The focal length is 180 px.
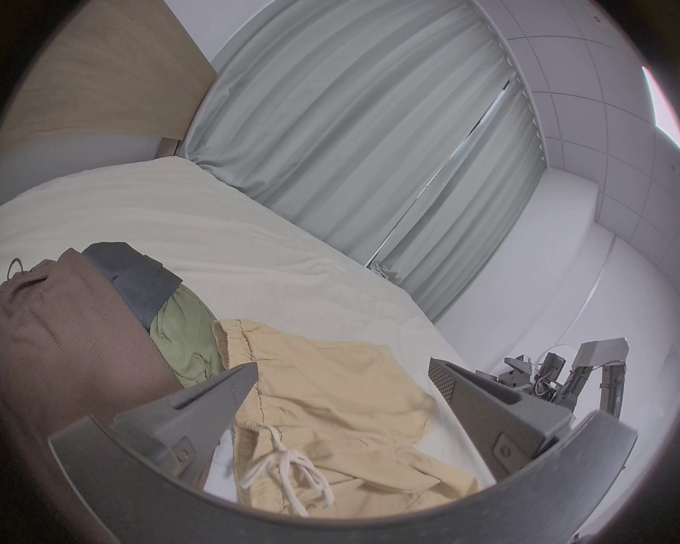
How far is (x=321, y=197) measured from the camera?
3.467ft

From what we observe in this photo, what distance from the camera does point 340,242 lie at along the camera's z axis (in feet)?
4.148

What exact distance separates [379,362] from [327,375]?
210 millimetres

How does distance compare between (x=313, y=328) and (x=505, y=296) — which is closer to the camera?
(x=313, y=328)

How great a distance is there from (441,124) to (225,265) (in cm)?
150.4

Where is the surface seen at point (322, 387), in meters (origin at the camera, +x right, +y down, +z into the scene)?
(-0.026, 0.171, 0.245)

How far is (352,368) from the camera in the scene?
13.77 inches

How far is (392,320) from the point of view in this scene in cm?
76.4

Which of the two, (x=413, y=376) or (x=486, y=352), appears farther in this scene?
(x=486, y=352)

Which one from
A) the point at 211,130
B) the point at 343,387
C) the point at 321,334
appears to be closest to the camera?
the point at 343,387

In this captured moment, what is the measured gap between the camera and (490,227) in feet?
5.011

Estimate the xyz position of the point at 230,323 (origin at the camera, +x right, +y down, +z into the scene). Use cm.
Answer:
(-13.4, 6.3, 20.0)

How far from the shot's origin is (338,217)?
115.7 centimetres

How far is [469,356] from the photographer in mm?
1736

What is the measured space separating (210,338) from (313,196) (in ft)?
3.308

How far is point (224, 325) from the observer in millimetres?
191

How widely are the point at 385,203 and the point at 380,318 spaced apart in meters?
0.818

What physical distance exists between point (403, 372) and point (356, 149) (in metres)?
1.107

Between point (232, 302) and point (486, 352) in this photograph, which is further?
point (486, 352)

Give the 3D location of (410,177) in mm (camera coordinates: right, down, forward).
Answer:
(480, -643, 1116)

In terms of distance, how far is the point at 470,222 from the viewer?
145.1 centimetres

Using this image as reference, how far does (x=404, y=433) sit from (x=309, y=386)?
232 mm

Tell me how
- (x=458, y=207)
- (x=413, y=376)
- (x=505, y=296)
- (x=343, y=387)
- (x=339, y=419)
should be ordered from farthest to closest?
(x=505, y=296) → (x=458, y=207) → (x=413, y=376) → (x=343, y=387) → (x=339, y=419)
